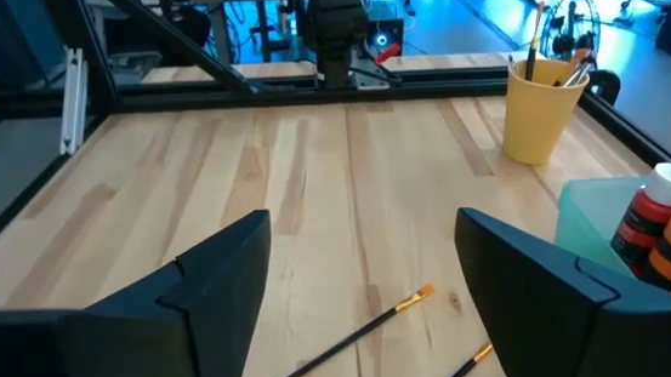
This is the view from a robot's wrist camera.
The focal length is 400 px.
### how much do we translate the arm in the plane normal to the approach direction to target the paintbrush near x=427, y=290
Answer in cm. Count right and down as positive.
[6.8, 16.3]

### How much farther forward along the gripper's pointing direction is the paintbrush near x=427, y=290 than the fingertips? Answer in cm.
17.7

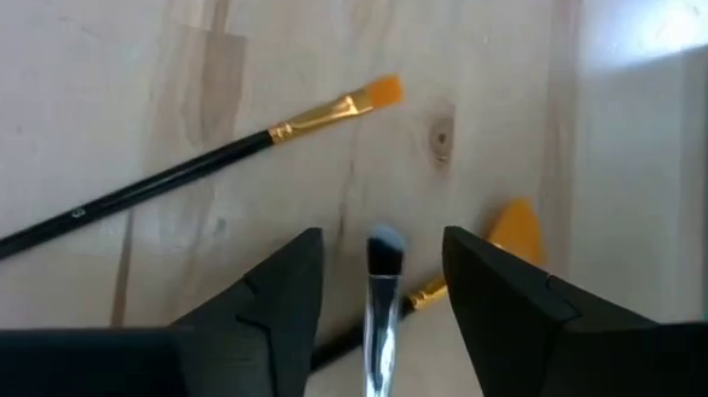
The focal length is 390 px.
### how much do we translate the arm in the plane normal to the approach direction to target the thin paintbrush near x=378, y=94
Answer in cm. Use signs: + is right and down.
[-0.3, -3.8]

### How much farther forward along the gripper's pointing direction is the thin paintbrush near x=378, y=94 than the fingertips? Answer in cm.
2.2

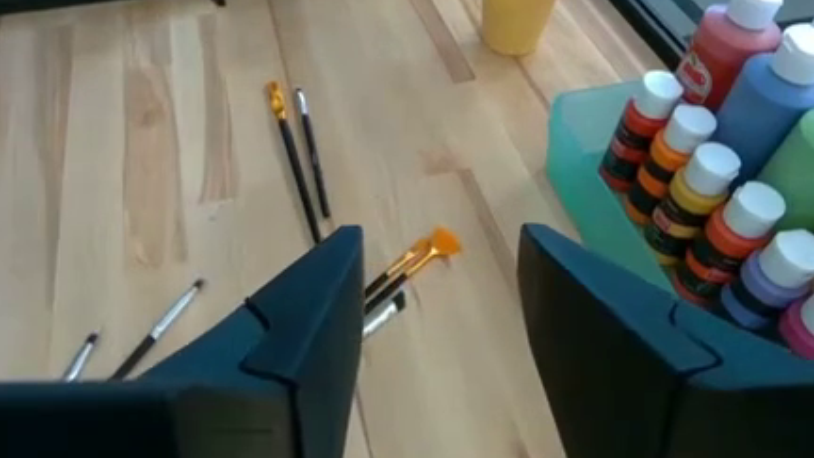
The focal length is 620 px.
### How much farther forward along the gripper's pointing direction is the green tray near x=585, y=112 than the fingertips? Answer in cm.
34.1

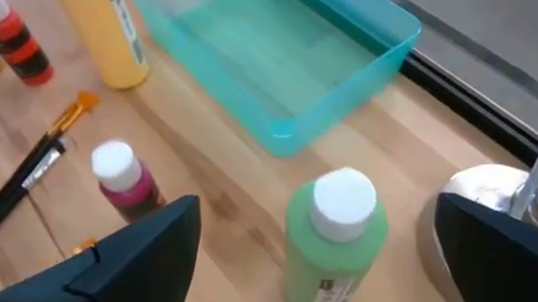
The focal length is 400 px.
### How much farther forward along the gripper's pointing direction is the white cap near x=343, y=194 than the fingertips? Answer in cm.
5.7

